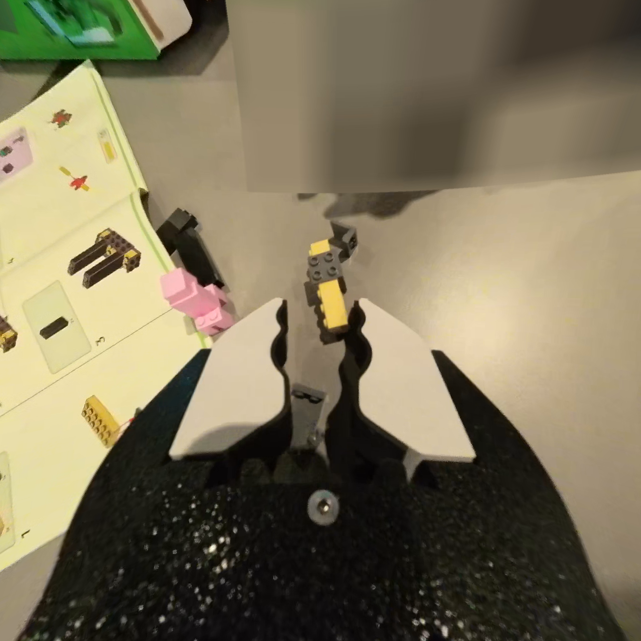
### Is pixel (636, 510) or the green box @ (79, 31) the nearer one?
That's pixel (636, 510).

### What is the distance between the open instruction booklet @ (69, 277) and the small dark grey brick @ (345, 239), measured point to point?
Roughly 0.185 m.

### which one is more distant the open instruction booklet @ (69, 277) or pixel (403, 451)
The open instruction booklet @ (69, 277).

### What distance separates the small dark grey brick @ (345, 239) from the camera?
Roughly 0.147 m.

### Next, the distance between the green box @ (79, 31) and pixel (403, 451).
About 0.429 m.

